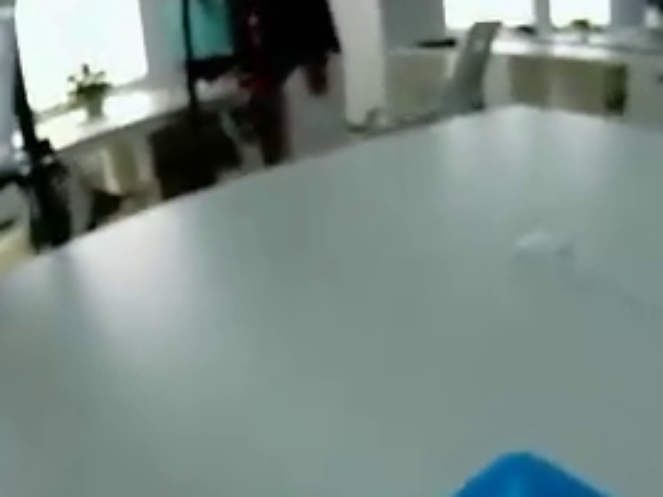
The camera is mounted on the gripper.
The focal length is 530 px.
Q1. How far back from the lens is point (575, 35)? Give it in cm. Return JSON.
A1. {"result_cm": 429.7}

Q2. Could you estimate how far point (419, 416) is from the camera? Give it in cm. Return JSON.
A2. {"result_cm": 26.4}

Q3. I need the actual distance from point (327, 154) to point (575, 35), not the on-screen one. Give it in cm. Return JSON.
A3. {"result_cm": 457.7}

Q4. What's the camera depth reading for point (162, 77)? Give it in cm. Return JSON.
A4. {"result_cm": 387.4}

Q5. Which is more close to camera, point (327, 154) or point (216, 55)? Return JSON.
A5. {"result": "point (327, 154)"}

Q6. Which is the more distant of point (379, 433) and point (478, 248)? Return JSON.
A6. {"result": "point (478, 248)"}

